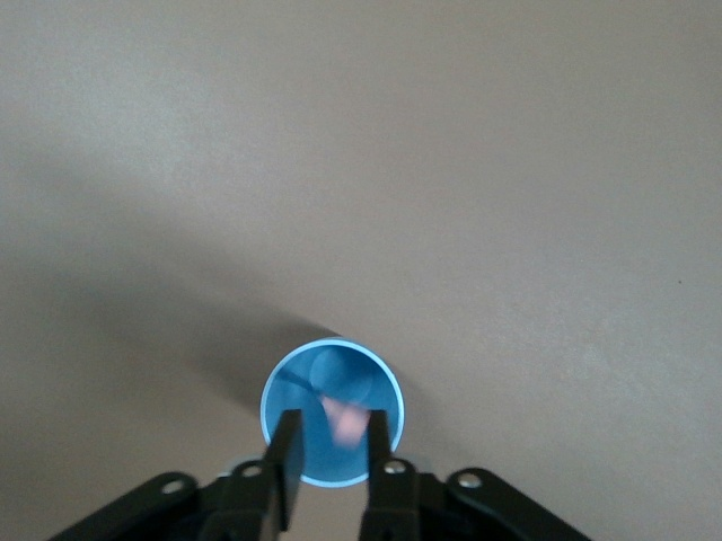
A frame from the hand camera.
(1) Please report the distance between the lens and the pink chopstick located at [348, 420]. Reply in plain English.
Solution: I'd say 31.9 cm.
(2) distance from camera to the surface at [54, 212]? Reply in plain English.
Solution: It's roughly 34.5 cm from the lens.
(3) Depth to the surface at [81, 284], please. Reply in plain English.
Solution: It's roughly 34.2 cm from the lens.
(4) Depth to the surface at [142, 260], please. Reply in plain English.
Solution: 34.2 cm from the camera.
